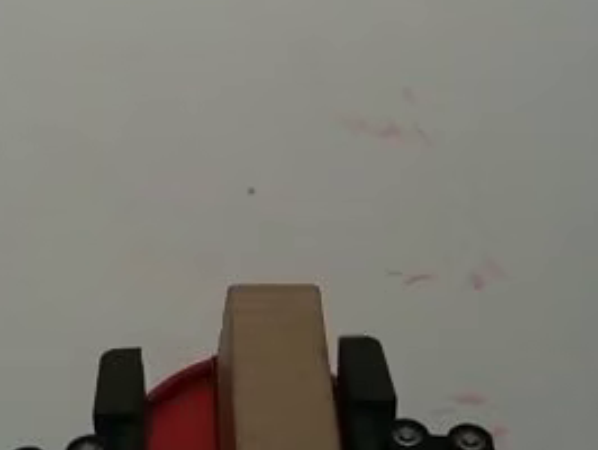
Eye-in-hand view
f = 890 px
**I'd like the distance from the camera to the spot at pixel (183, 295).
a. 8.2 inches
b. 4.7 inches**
a

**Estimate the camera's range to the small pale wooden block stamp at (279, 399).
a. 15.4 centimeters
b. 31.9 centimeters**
a

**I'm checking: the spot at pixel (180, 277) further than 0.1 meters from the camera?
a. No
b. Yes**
b

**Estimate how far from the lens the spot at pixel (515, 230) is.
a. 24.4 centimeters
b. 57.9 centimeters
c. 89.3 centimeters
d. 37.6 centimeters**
a

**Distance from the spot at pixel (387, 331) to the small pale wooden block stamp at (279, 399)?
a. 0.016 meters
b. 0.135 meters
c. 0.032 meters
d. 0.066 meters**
d

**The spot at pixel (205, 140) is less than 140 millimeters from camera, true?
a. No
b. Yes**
a

